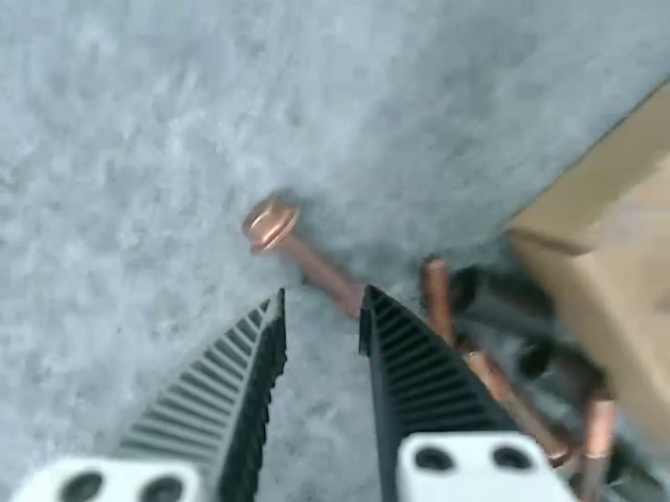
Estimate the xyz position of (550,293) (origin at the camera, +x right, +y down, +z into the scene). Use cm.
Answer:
(7.9, 1.4, 17.2)

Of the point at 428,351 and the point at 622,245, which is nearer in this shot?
the point at 428,351

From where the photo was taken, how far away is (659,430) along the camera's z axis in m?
0.18

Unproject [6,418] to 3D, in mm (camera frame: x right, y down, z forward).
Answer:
(-106, 53, 152)

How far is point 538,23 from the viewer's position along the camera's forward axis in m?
0.17

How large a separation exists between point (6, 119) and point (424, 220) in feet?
0.45

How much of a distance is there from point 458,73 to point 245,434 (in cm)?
13.4

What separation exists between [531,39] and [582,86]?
0.03 metres

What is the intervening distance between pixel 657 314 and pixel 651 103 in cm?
8.2

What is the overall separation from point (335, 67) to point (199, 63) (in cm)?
4.3

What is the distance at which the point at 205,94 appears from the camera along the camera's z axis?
0.495ft

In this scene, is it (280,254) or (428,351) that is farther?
(280,254)

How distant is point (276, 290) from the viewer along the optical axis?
0.536ft

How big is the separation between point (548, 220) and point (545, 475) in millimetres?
104

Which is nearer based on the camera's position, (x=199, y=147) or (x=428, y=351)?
(x=428, y=351)

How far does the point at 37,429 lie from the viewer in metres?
0.15

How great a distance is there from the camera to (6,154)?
142 mm

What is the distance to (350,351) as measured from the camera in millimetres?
172

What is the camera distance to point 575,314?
0.544ft

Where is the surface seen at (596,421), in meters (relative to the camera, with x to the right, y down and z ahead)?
(0.099, 0.063, 0.179)

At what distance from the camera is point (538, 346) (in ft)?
0.60
